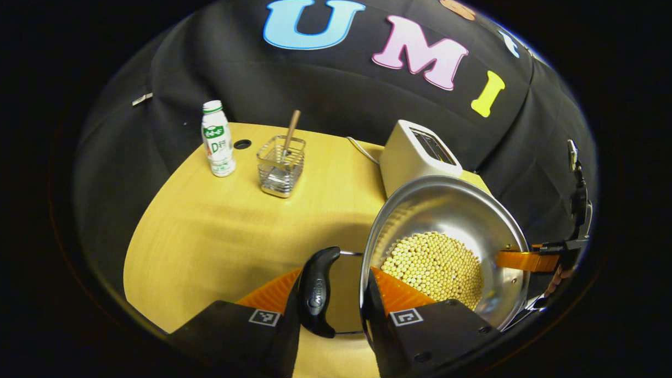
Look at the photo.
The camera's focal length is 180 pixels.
Tell me if the bottle at (218, 138) is farther away than the pot at (467, 208).
Answer:
Yes
How much extra distance from the camera does the spot at (367, 107) have compared with the toaster at (418, 156)? Use a full sentence.
Answer:
Relative to the camera, the spot at (367, 107) is deeper than the toaster at (418, 156) by 30.8 centimetres.
I need to know which is nearer the camera, the table at (203, 235) or the spot at (348, 198). Use a full sentence.
Answer:
Of the table at (203, 235) and the spot at (348, 198), the one in front from the camera's view is the table at (203, 235).
What's the as-the-crow-flies distance from the pot at (467, 208) to the wooden-handled utensil at (290, 132)? Use a full sentence.
Answer:
The estimated distance from the wooden-handled utensil at (290, 132) to the pot at (467, 208) is 37.5 centimetres.
Compute the depth of the spot at (367, 228) in camera coordinates. Use a full sentence.
Answer:
From where the picture was taken, the spot at (367, 228) is about 35.7 centimetres away.
Guess how far the wooden-handled utensil at (290, 132) is from the lens. Use a full sentence.
Answer:
The wooden-handled utensil at (290, 132) is at a depth of 36.5 centimetres.
